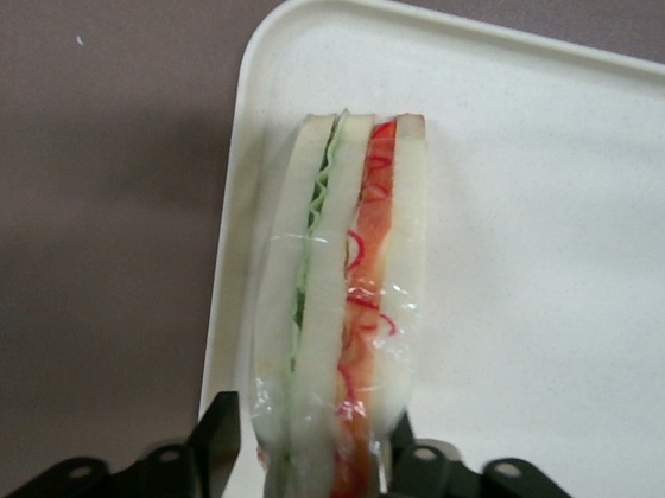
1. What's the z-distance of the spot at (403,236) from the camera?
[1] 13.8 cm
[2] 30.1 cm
1
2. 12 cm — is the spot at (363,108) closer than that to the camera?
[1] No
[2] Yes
1
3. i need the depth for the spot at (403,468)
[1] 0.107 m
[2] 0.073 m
1
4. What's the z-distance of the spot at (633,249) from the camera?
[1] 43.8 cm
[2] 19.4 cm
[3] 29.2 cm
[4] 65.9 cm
2
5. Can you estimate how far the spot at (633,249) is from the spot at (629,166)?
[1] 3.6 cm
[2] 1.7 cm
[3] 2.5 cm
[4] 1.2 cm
1
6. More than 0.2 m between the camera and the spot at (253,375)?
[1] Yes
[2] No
2
